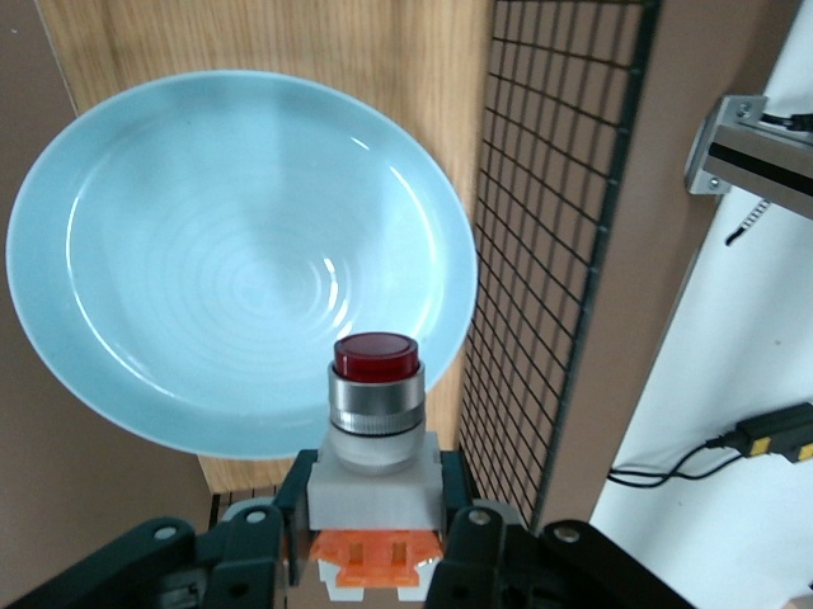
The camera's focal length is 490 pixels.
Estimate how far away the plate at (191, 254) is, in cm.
19.6
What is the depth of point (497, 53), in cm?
18.8
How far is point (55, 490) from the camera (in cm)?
48.3
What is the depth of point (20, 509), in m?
0.483
